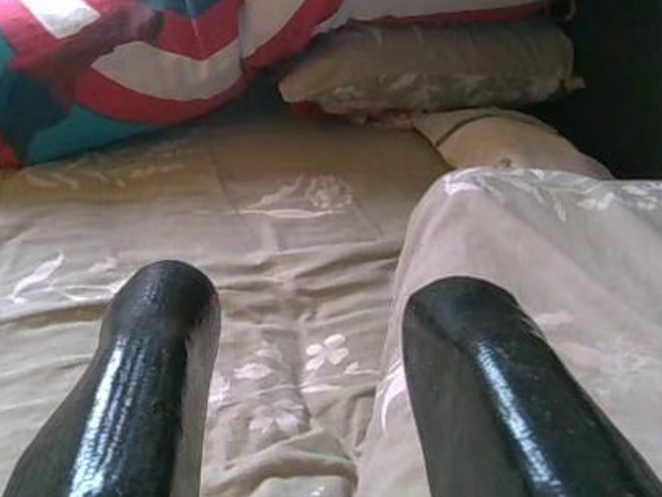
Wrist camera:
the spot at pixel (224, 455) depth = 0.502 m
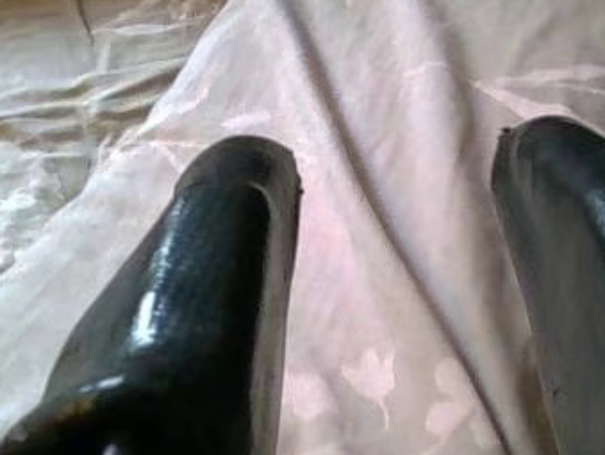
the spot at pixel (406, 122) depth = 0.401 m
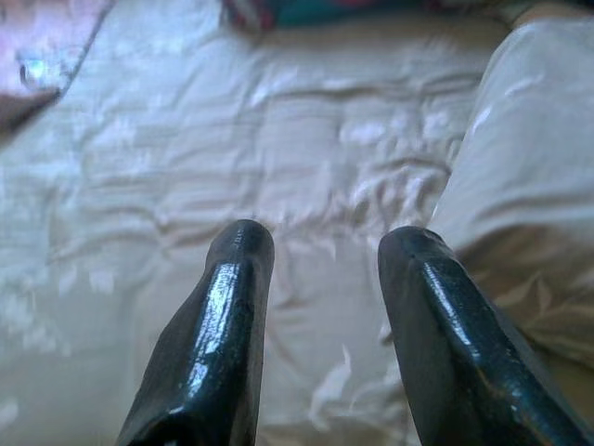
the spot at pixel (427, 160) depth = 0.576 m
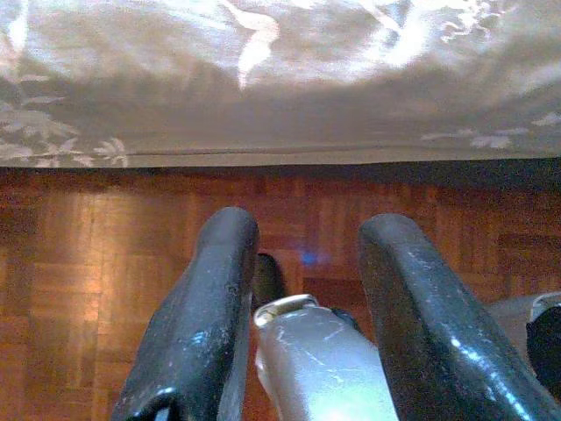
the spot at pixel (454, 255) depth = 0.691 m
